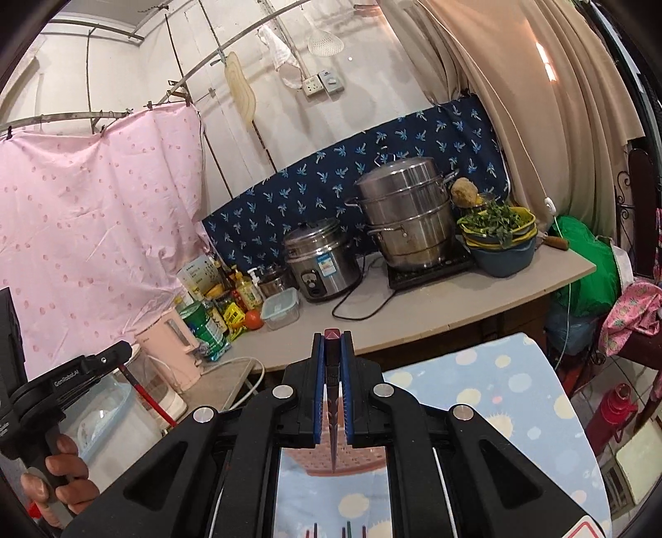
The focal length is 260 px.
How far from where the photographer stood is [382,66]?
86.7 centimetres

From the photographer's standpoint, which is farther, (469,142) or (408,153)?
(408,153)

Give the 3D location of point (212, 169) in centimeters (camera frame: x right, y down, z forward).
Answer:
(-64.9, -58.0, 118.0)

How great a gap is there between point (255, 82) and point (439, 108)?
2.881ft

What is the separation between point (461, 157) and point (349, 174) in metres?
0.477

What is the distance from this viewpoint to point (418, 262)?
0.748 m

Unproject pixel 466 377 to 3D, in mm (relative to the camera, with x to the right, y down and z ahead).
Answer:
(264, 196, 432)

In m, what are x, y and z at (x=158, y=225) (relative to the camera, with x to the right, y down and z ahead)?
(-0.770, -0.232, 0.923)

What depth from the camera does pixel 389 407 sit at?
0.228 feet

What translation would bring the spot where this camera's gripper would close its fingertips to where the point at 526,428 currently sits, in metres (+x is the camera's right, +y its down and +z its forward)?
(0.304, 0.202, 0.135)

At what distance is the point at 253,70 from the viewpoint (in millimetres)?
927

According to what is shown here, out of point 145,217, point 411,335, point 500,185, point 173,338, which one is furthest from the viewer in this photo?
point 145,217

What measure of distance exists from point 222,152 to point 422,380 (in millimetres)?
1327

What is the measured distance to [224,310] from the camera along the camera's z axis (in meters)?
1.041

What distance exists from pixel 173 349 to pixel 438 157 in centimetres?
121.1

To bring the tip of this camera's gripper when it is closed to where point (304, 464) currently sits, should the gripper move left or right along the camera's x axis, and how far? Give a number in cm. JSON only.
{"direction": "left", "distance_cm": 5.0}

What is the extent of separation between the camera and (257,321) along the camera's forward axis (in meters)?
0.956

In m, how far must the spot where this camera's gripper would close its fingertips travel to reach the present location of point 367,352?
0.522

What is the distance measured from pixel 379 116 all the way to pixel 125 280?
1.240 meters

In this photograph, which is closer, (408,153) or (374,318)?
(374,318)

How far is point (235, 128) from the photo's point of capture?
3.525 feet

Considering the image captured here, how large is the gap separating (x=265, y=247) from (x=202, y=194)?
0.472m

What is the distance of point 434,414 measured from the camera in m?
0.071

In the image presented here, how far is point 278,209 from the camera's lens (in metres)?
1.117

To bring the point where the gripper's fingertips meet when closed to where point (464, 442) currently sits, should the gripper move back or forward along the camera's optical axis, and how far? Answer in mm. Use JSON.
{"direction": "back", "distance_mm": 77}

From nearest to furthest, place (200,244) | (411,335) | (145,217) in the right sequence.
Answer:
(411,335) < (145,217) < (200,244)
